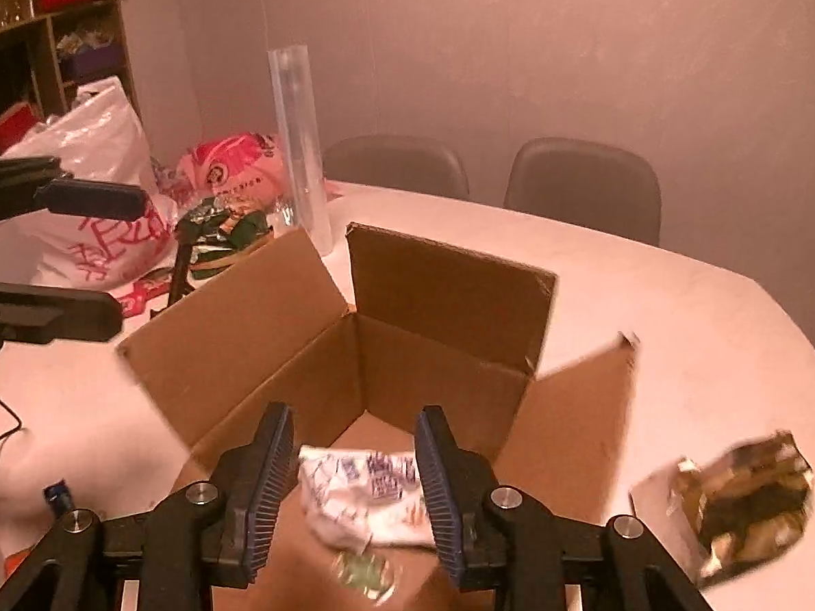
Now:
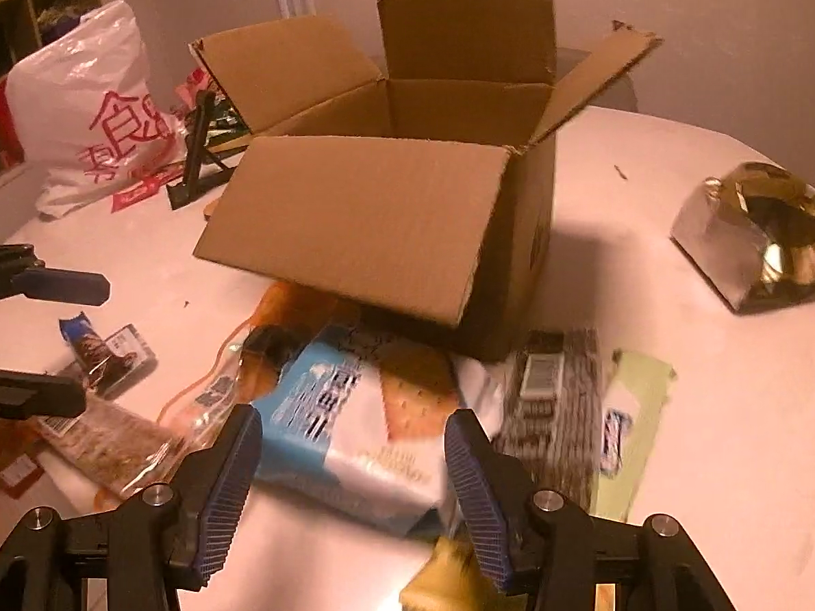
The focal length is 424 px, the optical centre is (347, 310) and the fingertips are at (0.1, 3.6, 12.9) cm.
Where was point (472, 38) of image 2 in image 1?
[452, 302]
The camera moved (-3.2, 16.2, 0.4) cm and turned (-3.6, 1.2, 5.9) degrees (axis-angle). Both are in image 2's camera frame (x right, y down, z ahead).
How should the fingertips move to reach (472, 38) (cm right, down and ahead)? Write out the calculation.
Match in image 1: (452, 302)
Lens distortion: too large to triangulate
Estimated depth: about 24.0 cm
Right of the camera: about 8.7 cm
Down from the camera: about -18.9 cm
From the fingertips = (right, down, depth) - fingertips = (8.7, -18.9, 24.0) - (0.1, 3.6, 12.9) = (8.6, -22.5, 11.1) cm
Between the fingers? no
